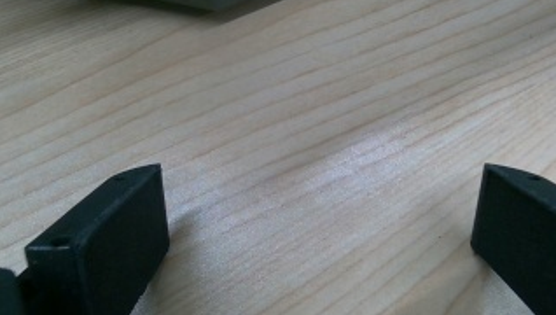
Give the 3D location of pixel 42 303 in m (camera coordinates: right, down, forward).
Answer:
(-0.041, 0.025, 0.066)

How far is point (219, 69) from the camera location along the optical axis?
18.0 cm

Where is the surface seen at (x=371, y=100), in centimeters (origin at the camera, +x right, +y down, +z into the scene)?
(4.1, -2.5, 16.8)

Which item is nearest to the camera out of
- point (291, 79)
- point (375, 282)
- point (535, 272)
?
point (535, 272)

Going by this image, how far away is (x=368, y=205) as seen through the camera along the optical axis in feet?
0.460

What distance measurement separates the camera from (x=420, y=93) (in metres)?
0.170

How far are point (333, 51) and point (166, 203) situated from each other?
0.106 metres

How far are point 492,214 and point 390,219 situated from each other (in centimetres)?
4.5

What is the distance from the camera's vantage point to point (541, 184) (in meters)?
0.084

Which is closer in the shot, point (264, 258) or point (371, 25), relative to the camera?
point (264, 258)

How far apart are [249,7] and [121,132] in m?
0.097

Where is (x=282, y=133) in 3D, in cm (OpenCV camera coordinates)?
(0.2, -1.0, 15.8)

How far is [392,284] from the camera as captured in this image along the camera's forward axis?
0.407 feet

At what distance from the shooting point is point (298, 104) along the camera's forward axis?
6.59 inches

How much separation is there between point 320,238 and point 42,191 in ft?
0.349

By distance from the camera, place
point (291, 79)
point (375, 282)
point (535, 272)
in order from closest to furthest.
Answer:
point (535, 272) < point (375, 282) < point (291, 79)

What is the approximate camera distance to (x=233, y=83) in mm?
175

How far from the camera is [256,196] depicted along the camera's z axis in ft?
0.467

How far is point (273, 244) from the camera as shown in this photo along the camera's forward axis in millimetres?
132

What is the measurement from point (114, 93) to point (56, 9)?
7.7 cm

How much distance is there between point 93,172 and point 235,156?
5.6cm

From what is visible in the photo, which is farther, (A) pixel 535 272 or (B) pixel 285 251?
(B) pixel 285 251

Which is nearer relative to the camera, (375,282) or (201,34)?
(375,282)
